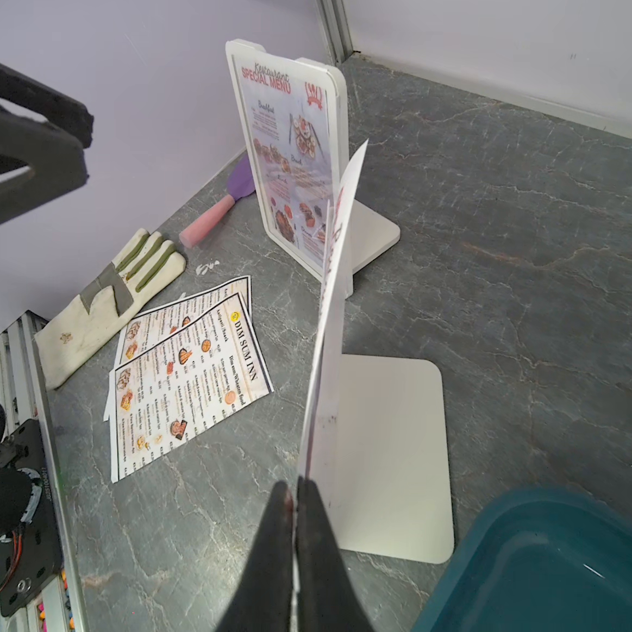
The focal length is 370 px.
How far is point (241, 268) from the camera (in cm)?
49.2
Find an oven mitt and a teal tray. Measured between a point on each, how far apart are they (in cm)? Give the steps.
Oven mitt: at (147, 263), depth ~ 55.5 cm
Teal tray: at (553, 565), depth ~ 24.6 cm
Offset in the image plane ~ 44.9 cm
Depth offset = 55.5 - 24.6 = 30.9 cm
Total distance = sqrt(offset in the image plane**2 + depth offset**2) = sqrt(44.9**2 + 30.9**2) = 54.5 cm
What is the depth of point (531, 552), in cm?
25.3
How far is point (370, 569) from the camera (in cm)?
28.3
